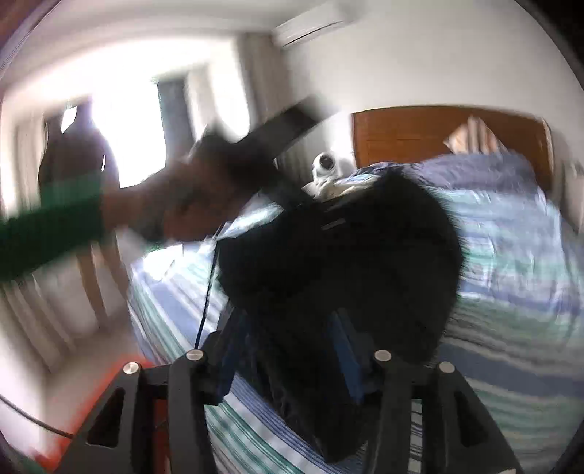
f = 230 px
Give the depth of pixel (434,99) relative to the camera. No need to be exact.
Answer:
roughly 1195 millimeters
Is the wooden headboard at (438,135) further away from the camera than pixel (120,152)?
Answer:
no
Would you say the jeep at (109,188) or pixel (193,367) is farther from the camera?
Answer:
not in frame
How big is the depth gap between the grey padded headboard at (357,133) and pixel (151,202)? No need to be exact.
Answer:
no grey padded headboard visible
